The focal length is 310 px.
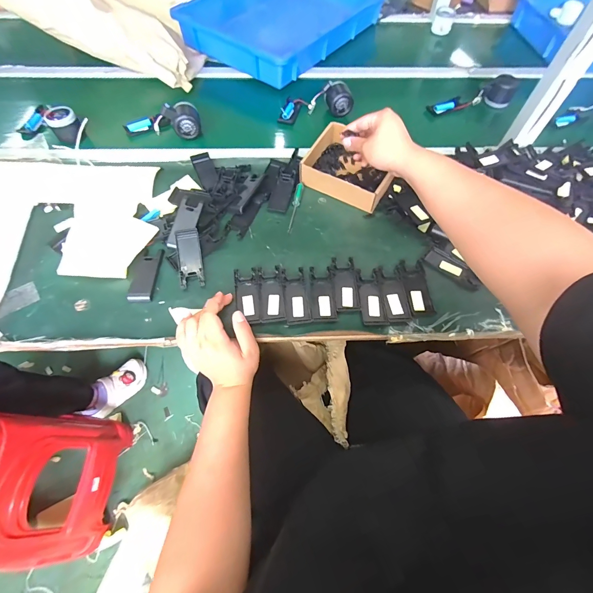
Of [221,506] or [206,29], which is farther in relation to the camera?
[206,29]

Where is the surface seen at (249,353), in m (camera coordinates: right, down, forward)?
(-0.069, 0.084, 0.458)

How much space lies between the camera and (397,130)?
482 millimetres

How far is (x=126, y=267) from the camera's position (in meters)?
0.531

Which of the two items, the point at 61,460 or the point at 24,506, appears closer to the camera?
the point at 24,506

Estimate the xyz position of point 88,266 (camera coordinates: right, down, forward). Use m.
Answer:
(-0.350, -0.051, 0.525)

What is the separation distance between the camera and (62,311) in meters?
0.494

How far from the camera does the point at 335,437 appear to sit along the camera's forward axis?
1.962 feet

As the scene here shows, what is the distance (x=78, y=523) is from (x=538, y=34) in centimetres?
189.5

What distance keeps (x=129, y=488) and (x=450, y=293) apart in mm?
1131

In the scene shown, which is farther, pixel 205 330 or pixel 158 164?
pixel 158 164

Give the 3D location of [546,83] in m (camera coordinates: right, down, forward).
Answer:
(0.459, -0.392, 0.574)

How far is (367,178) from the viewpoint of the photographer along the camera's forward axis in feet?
2.095

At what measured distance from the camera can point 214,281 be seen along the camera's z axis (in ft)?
1.710

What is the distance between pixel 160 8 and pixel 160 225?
792 mm

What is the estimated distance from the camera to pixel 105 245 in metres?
0.541

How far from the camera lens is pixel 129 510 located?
0.958 meters

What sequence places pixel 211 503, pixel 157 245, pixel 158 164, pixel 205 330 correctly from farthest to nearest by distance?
pixel 158 164 → pixel 157 245 → pixel 205 330 → pixel 211 503

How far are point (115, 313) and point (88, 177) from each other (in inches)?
12.54

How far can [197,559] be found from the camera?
13.09 inches

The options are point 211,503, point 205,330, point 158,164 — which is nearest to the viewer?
point 211,503

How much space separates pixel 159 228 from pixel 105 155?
0.251 metres

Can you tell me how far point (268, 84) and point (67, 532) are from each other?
4.133 ft
